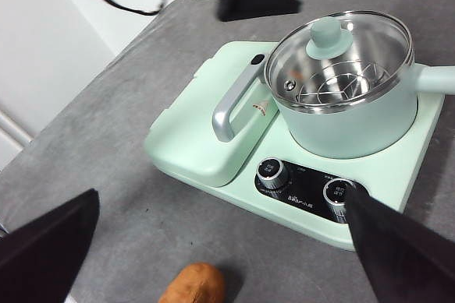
For an observer opposite the camera and looking at it, does the potato appear to the left of the lid knob?
No.
Turn the picture a full 360 degrees. Is the potato now to the left or right of the lid knob?
Left.
Reading the picture as a north-up map, is the lid knob further south than the potato?
No.
If a gradient fades the image to black at its top edge, which of the lid knob or the potato would be dimmed more?
The lid knob.
